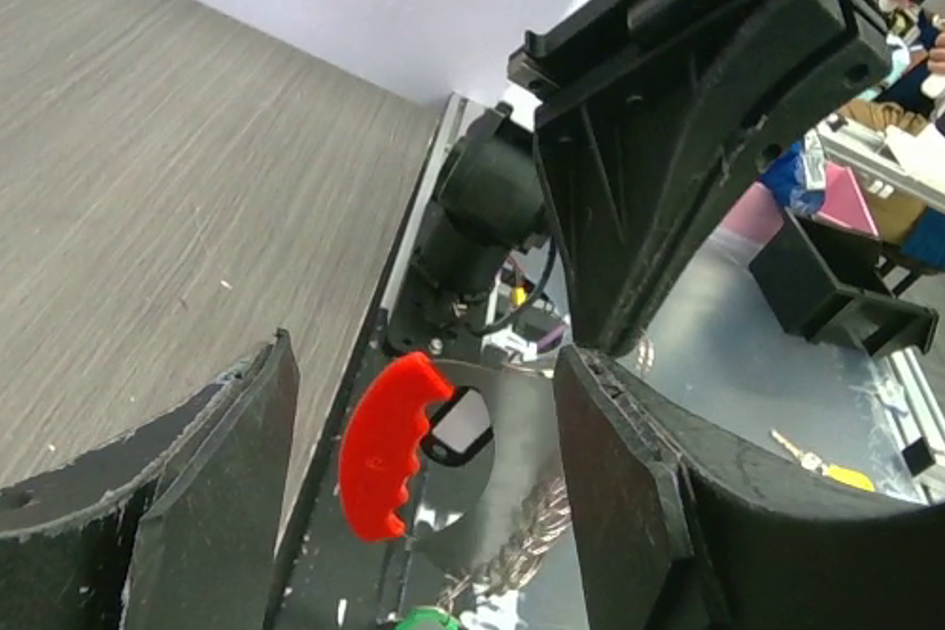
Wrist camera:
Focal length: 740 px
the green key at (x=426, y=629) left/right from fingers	Left by 0.6 cm
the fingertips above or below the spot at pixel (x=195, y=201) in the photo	Below
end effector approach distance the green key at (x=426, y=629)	1.7 cm
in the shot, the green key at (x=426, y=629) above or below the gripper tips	Below
